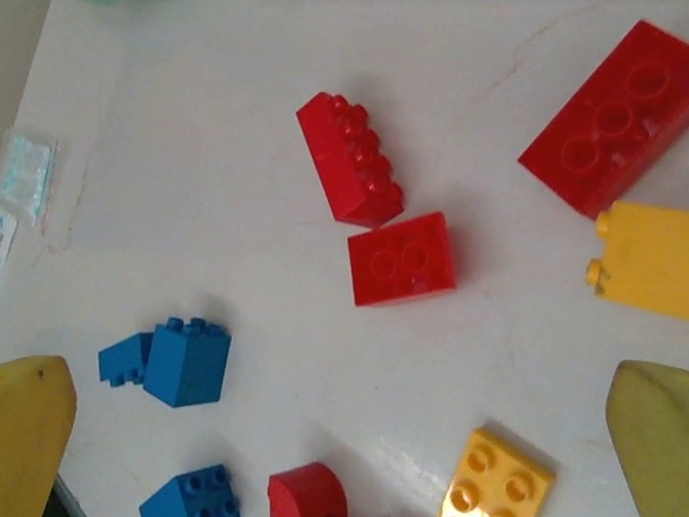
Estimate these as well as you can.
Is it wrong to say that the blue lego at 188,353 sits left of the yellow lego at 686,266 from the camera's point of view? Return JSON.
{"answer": "no"}
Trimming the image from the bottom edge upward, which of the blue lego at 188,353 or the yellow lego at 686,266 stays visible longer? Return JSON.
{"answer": "the yellow lego"}
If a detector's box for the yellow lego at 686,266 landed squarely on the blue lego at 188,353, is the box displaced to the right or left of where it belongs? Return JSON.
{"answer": "left"}
